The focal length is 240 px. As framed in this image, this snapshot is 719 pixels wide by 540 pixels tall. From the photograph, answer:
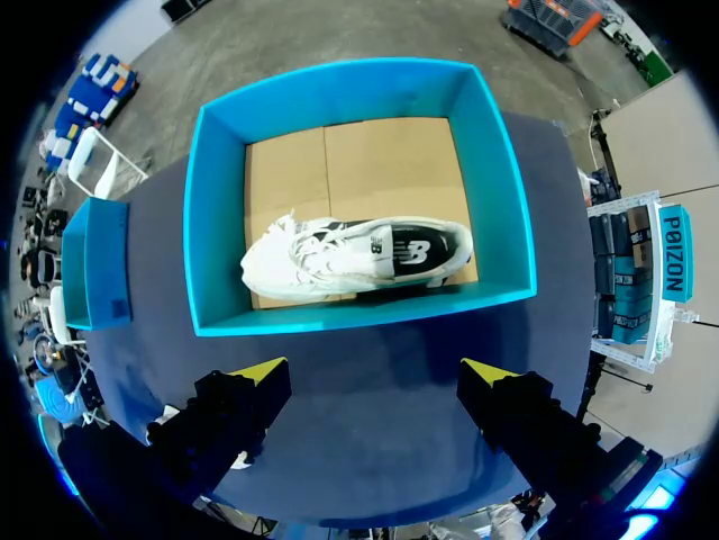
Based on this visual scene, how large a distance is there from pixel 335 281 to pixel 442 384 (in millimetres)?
251

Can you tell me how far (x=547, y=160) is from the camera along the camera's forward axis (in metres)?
0.34

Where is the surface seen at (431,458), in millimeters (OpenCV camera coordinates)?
(111, 355, 353)

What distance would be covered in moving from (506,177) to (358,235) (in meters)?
0.18

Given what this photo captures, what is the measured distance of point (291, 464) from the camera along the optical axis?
351mm

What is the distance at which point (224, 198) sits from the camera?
0.27 meters

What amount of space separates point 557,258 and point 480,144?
0.861 feet

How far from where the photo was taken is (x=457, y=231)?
0.22m

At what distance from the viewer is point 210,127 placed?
217 mm

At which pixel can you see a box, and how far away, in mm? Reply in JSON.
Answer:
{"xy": [215, 225], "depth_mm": 252}

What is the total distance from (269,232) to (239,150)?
0.19 metres

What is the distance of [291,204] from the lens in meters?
0.33

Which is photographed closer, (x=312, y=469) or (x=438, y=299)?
(x=438, y=299)

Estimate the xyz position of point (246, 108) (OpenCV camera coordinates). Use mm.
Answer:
(-180, -235, 232)

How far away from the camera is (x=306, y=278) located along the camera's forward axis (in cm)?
25.0

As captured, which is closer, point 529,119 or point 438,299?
point 438,299

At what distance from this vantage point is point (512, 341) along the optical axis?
0.35m

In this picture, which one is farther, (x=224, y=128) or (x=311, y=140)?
(x=311, y=140)
